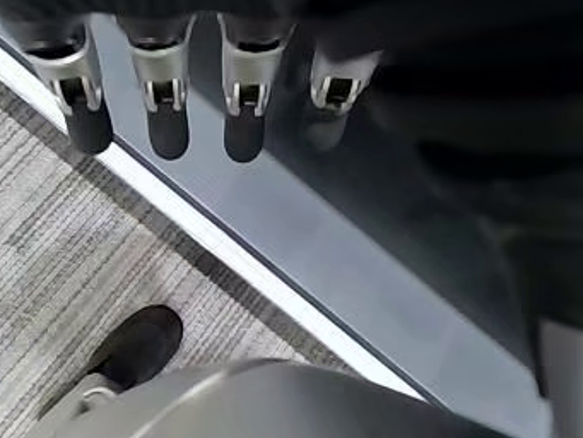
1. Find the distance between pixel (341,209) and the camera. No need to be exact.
52 cm.
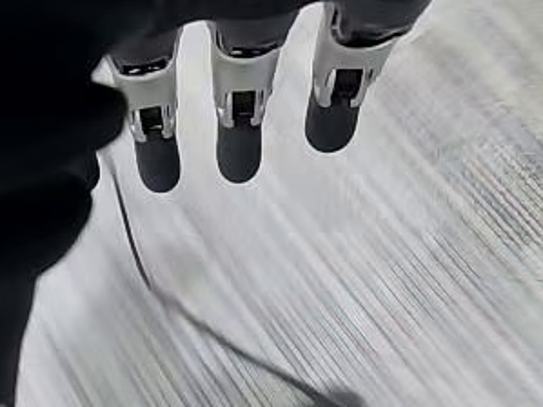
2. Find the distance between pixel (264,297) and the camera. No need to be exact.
62 cm.
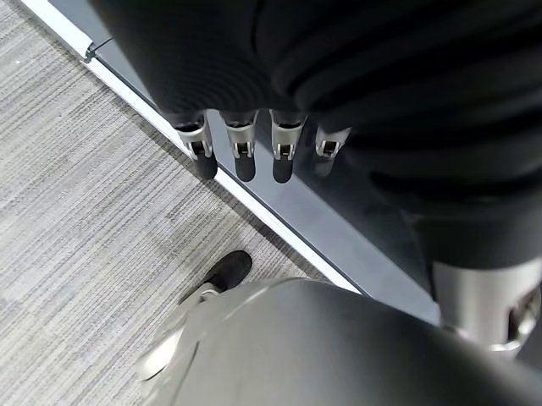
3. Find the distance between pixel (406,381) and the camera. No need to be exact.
5 cm.
